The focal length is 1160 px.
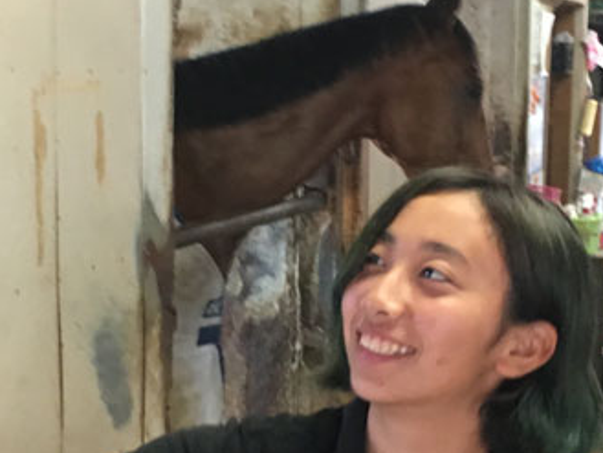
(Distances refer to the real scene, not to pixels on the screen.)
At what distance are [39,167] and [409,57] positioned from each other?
1.80 m

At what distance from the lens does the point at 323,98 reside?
326 centimetres

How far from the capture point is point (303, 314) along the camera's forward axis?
4082mm

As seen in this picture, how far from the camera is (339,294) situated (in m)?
1.43

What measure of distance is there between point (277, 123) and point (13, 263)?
1513 millimetres

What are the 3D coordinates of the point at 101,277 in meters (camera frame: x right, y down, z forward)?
(-0.36, 0.09, 2.07)

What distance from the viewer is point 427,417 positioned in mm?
1258

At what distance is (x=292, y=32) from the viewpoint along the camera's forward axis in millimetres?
3211

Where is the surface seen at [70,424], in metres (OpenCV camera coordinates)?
(-0.40, 0.34, 2.01)

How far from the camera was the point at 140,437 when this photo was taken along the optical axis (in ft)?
7.38

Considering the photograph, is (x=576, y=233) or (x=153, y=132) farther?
(x=153, y=132)

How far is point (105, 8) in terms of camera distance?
201 cm

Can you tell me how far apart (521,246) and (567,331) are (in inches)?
4.3

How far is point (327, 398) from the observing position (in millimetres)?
4032

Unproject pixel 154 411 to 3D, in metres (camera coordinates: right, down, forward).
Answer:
(-0.29, 0.37, 2.30)

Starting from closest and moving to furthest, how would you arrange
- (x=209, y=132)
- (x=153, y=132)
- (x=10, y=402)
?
(x=10, y=402)
(x=153, y=132)
(x=209, y=132)

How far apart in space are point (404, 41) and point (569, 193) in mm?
3330

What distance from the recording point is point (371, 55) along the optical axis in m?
3.31

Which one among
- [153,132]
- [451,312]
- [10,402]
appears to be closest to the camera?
[451,312]

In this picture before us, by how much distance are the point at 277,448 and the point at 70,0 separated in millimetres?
901

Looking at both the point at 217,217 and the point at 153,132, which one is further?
the point at 217,217

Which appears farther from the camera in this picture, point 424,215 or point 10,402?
point 10,402

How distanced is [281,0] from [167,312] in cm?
141
